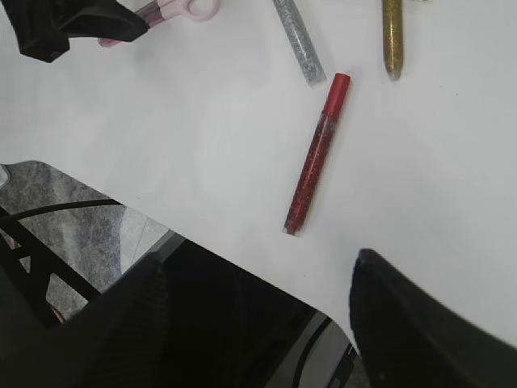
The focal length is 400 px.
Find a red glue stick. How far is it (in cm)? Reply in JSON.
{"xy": [316, 153], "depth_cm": 30.6}
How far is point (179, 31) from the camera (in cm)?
35.4
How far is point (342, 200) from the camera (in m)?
0.312
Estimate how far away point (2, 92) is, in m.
0.421
